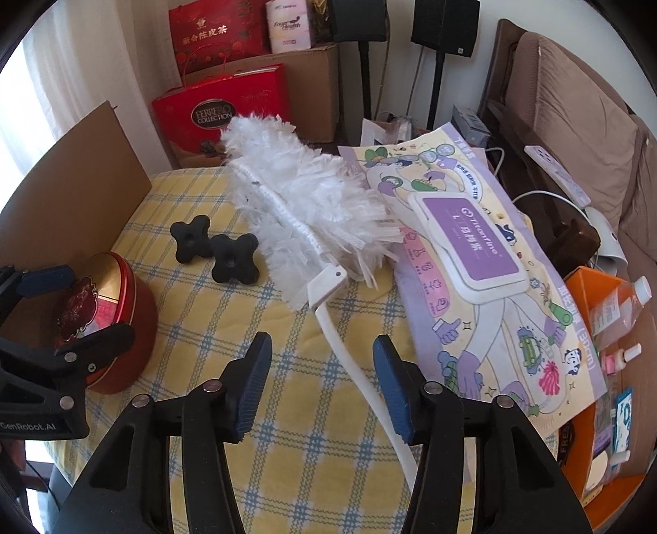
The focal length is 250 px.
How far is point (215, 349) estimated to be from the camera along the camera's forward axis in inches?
6.08

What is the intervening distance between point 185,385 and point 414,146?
1.046ft

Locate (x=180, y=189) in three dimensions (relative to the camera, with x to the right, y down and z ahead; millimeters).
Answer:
(-169, -100, 257)

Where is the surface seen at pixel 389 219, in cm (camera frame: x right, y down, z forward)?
(3.8, -3.0, 13.9)

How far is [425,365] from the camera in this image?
0.131 m

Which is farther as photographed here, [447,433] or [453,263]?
[453,263]

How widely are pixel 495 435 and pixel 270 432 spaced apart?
120 mm

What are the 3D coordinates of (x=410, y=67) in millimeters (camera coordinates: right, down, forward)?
(298, -693, 602)

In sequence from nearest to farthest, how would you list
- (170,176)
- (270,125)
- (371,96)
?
(270,125), (170,176), (371,96)

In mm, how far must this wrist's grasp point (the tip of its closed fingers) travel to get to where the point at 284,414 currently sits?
52

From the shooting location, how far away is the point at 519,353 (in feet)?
0.379

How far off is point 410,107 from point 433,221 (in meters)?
0.835

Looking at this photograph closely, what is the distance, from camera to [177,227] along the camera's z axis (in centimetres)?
18.4

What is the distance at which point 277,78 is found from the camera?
0.389m

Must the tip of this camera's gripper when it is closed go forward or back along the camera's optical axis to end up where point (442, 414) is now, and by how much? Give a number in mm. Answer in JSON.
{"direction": "back", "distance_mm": 67}

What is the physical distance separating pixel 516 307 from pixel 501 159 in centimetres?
56.1

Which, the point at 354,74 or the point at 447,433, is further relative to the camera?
the point at 354,74

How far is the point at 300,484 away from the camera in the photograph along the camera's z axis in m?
0.106

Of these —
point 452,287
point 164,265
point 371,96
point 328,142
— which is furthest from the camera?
point 371,96

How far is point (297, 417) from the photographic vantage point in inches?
5.11

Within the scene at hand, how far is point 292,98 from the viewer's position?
49.4 centimetres

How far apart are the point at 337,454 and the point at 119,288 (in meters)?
0.174

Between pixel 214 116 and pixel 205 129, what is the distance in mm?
47

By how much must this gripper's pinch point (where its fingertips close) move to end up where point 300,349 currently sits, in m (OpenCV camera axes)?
(-0.015, 0.012, 0.024)

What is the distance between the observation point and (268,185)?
16.9cm

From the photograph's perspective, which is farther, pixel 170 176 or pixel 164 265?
pixel 170 176

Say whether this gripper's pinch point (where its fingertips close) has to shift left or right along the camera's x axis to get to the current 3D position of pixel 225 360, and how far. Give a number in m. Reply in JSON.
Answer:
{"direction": "left", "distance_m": 0.065}
